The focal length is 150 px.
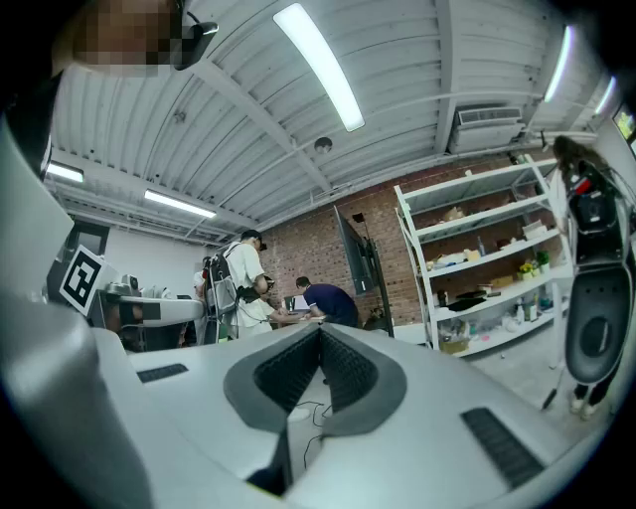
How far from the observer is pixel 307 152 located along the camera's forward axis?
1.889m

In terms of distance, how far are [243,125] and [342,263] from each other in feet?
7.468

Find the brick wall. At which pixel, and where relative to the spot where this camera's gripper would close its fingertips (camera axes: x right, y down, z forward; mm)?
(303,254), offset (-269, -13, 2583)

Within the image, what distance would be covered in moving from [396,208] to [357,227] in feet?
2.120

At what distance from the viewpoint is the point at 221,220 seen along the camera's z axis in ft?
10.424

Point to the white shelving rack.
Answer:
(478,263)

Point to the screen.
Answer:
(356, 250)

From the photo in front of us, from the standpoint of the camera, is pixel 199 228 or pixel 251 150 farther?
pixel 199 228

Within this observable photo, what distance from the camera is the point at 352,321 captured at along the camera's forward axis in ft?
4.870

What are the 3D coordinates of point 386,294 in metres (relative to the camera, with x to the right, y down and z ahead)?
(0.653, 0.418, 1.356)

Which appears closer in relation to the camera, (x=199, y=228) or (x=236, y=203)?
(x=236, y=203)

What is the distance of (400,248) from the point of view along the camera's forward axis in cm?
193.0

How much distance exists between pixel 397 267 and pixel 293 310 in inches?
65.73

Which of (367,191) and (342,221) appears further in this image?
(367,191)

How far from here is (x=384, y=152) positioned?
6.515ft

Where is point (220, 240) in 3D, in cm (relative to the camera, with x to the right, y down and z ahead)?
(-280.1, -33.2, 380.3)

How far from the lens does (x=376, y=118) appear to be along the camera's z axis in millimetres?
1423

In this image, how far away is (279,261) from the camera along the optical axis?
9.617 feet

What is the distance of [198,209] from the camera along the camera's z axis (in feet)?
6.689

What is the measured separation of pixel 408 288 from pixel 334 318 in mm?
1094
